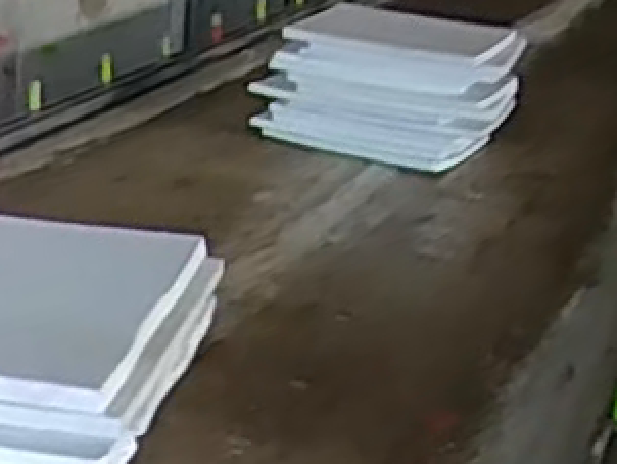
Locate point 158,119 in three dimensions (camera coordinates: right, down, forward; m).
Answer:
(-0.213, -0.160, 1.774)

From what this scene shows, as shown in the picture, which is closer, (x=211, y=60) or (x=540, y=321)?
(x=540, y=321)

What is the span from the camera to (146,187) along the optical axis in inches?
62.06

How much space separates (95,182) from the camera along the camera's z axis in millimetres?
1574

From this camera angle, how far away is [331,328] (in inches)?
45.68

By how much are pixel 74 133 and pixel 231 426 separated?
75.3cm

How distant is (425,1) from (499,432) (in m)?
1.96

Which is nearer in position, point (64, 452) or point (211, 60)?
point (64, 452)

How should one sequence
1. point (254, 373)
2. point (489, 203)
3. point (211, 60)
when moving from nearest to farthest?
point (254, 373), point (489, 203), point (211, 60)

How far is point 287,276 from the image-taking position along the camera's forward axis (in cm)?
126.8

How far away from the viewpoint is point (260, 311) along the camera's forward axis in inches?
47.54

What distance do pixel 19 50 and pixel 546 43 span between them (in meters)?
1.12

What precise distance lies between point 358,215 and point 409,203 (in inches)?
3.33

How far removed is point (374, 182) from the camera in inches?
62.88

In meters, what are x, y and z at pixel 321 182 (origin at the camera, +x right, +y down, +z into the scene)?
(0.017, -0.063, 1.609)

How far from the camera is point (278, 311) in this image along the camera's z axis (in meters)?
1.21

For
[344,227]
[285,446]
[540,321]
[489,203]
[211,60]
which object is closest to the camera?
[285,446]

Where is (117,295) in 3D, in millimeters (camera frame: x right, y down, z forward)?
(-116, 39, 760)

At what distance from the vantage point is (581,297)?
1314 millimetres

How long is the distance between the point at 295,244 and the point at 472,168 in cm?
43.6

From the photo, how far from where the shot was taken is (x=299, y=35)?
5.683ft

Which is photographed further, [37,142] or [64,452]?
[37,142]

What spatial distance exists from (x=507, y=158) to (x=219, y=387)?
731mm
